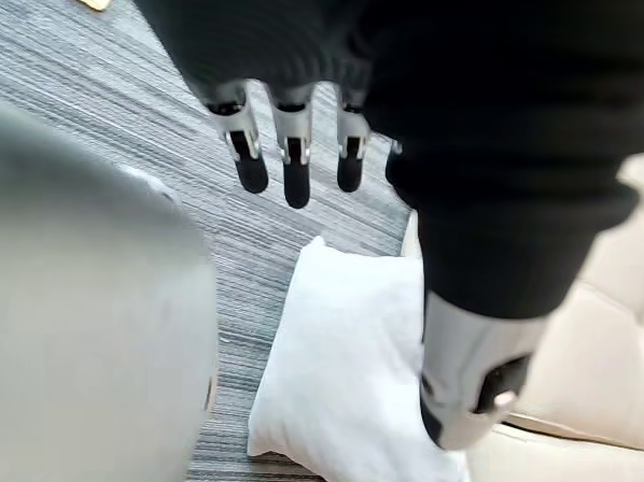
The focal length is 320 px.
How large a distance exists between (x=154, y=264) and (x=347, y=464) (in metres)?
0.39

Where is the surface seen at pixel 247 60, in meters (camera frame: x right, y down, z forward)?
(-0.016, -0.039, 0.073)

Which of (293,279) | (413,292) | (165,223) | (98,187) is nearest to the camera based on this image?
(98,187)

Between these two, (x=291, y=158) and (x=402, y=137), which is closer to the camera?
(x=402, y=137)

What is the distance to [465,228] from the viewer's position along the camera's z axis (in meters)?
0.06

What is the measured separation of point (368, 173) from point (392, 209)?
10.5 cm

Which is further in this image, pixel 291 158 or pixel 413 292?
pixel 413 292

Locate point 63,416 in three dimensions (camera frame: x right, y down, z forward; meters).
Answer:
(-0.086, 0.059, 0.107)

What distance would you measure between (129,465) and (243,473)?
53.3 cm

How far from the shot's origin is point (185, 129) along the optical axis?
0.60 metres

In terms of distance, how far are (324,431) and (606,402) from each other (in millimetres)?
394

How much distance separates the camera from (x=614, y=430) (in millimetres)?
439

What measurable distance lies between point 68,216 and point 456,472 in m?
0.43

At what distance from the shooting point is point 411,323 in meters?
0.41

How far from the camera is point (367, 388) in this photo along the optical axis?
0.41 m

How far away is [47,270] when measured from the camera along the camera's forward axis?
10.5 centimetres

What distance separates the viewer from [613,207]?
0.168 ft

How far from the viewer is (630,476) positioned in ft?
1.48

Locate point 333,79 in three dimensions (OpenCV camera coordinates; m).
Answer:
(0.003, -0.037, 0.076)

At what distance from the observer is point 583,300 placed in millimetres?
433

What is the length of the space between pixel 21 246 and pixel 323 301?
1.489 ft

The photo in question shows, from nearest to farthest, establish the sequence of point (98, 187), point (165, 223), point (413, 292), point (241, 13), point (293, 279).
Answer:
point (241, 13)
point (98, 187)
point (165, 223)
point (413, 292)
point (293, 279)

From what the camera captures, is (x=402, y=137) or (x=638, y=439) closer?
(x=402, y=137)
